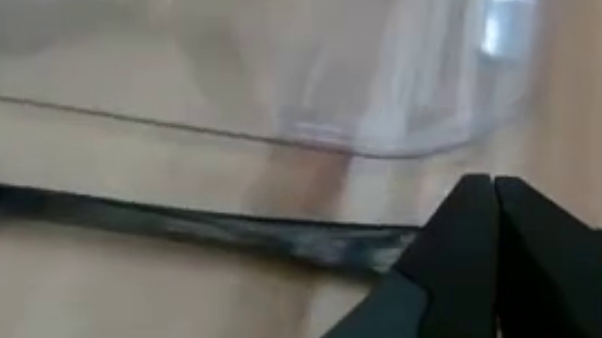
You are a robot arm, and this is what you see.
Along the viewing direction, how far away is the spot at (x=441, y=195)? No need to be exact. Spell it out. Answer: one hundred twenty-three millimetres
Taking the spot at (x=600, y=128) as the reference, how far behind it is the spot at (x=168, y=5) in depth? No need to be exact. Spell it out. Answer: thirty-five millimetres
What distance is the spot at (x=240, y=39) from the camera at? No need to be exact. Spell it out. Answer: one hundred forty-nine millimetres
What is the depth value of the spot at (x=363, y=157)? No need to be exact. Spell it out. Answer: one hundred thirty millimetres
